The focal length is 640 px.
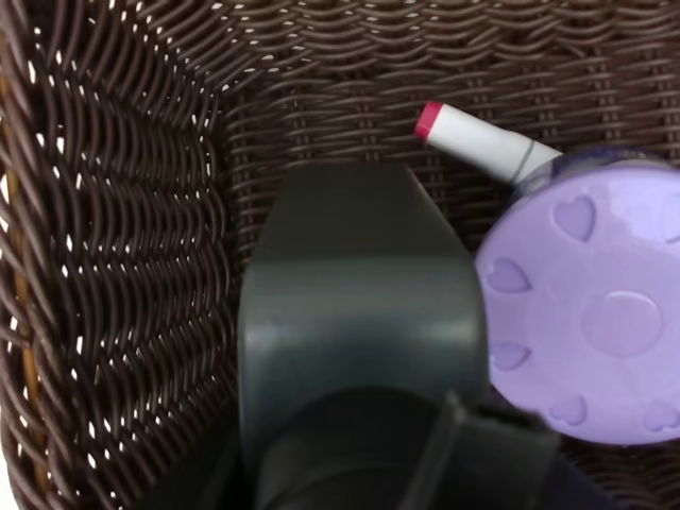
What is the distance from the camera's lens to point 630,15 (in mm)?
220

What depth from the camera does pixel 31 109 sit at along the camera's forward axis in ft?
0.509

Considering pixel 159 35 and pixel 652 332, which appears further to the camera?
pixel 159 35

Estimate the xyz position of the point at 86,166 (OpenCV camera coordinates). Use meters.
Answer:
(-0.069, -0.024, 0.173)

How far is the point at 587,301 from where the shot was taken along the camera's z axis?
164 mm

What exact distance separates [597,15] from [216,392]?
183 millimetres

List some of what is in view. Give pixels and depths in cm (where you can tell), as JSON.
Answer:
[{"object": "dark green bottle", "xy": [356, 308]}, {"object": "white marker", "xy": [478, 143], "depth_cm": 21.8}, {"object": "purple-lidded tub", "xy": [595, 320], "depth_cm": 16.4}]

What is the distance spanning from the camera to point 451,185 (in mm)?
236

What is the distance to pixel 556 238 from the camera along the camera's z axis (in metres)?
0.163

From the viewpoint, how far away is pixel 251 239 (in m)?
0.240

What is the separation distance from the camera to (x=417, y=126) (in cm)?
22.3

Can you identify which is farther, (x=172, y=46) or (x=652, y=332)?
(x=172, y=46)

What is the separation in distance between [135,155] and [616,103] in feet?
0.541

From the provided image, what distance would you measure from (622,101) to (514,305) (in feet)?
0.348

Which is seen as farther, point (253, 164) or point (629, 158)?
point (253, 164)

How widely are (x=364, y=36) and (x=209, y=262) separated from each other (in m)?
0.097

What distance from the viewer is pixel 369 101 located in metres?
0.237

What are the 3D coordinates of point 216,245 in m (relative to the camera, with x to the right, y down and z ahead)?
(-0.047, -0.004, 0.236)
